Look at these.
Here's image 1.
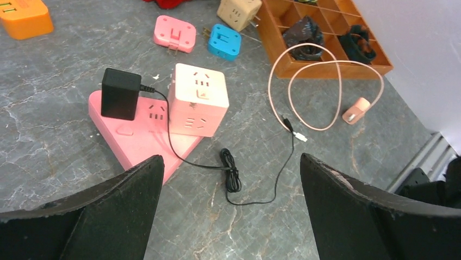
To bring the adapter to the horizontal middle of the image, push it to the right.
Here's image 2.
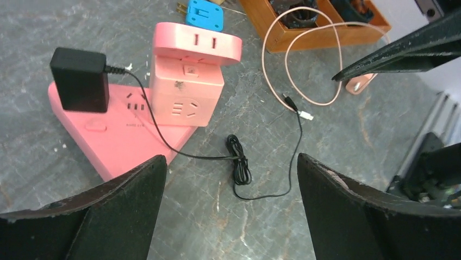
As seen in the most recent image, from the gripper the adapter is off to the left.
